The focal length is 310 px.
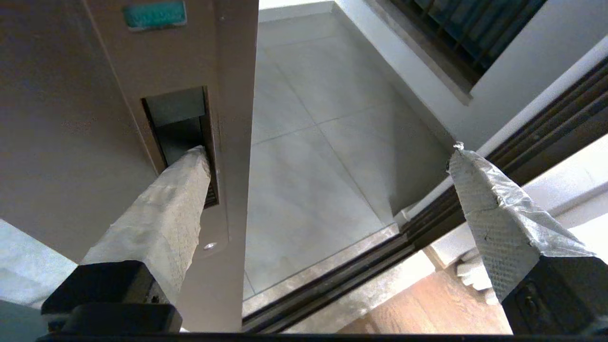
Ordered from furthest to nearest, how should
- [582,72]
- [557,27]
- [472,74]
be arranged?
1. [472,74]
2. [557,27]
3. [582,72]

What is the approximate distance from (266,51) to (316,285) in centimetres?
122.4

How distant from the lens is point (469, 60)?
1452mm

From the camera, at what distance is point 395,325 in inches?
41.43

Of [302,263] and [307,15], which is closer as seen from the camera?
[302,263]

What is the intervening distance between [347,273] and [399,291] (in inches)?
7.64

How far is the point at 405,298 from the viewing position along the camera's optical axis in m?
1.098

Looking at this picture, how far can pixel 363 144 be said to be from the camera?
4.871 ft

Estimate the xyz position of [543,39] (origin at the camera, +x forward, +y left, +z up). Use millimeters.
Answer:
(1040, -812, 461)

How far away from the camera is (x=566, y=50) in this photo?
0.993m

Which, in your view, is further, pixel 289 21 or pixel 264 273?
pixel 289 21

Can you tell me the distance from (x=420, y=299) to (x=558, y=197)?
562mm

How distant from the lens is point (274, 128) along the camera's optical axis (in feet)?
4.732

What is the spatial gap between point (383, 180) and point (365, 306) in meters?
0.568

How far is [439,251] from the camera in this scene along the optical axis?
113.3 cm

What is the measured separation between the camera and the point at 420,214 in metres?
1.146

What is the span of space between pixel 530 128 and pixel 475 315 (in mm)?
724

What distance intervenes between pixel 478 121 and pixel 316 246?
90.2cm

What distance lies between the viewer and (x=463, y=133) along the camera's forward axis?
144.5 cm

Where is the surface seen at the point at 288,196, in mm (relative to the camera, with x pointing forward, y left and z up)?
(1290, 67, -90)

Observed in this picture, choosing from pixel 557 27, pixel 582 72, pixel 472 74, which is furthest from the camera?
pixel 472 74

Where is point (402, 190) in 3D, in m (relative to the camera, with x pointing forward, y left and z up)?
(1.397, -0.442, -0.070)

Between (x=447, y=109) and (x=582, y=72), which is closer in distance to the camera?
(x=582, y=72)
